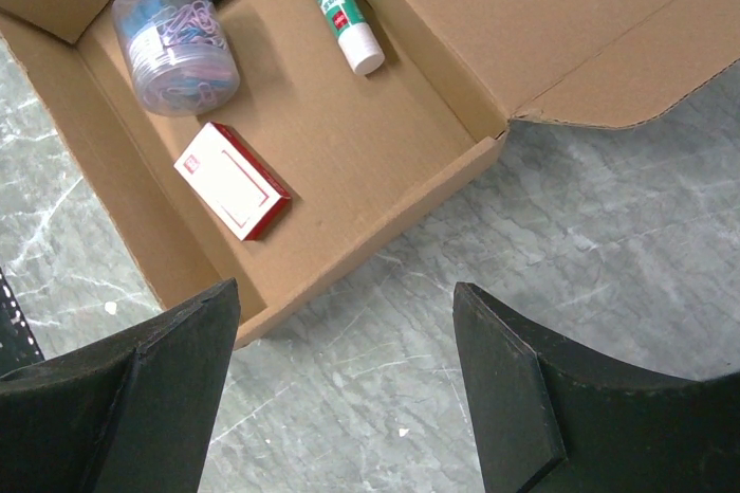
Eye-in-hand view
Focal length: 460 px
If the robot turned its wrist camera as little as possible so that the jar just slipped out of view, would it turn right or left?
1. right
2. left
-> 1. right
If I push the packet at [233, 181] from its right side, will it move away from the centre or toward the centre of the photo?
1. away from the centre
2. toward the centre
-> 1. away from the centre
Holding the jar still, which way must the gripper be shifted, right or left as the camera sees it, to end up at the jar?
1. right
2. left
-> 2. left
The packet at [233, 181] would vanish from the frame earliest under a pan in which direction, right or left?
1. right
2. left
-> 1. right
